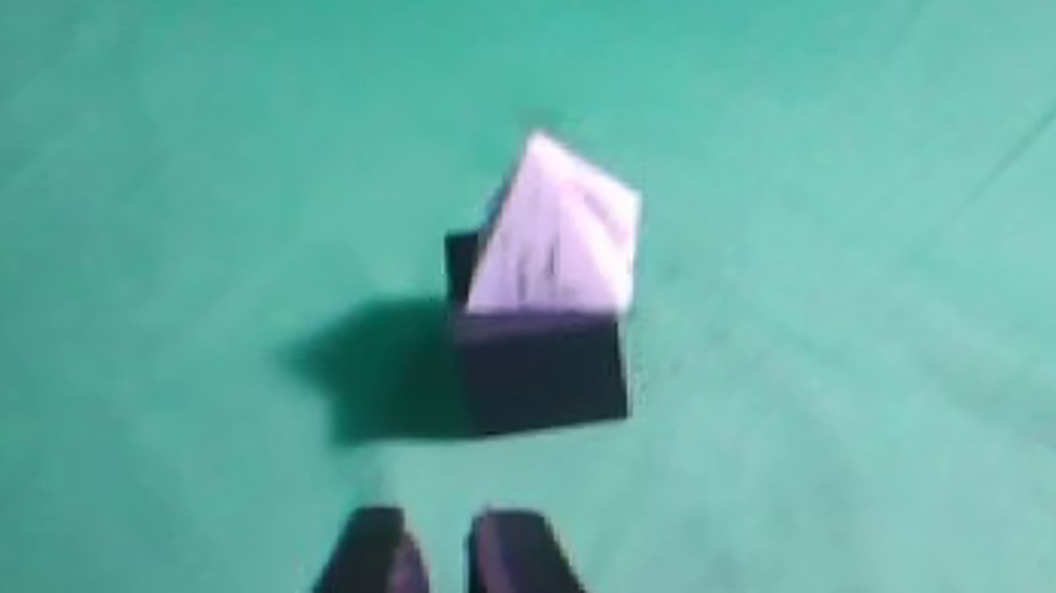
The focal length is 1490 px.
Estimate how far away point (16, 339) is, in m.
0.650
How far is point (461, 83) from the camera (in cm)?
74.7
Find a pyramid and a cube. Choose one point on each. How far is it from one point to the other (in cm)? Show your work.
Pyramid: at (561, 241), depth ≈ 53.0 cm
Cube: at (540, 366), depth ≈ 54.2 cm
Gap in the image plane ≈ 4.6 cm
Depth gap = 54.2 − 53.0 = 1.2 cm
Straight-line distance = √(gap in the image plane² + depth gap²) = √(4.6² + 1.2²) = 4.8 cm
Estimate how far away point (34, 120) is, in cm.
77.6
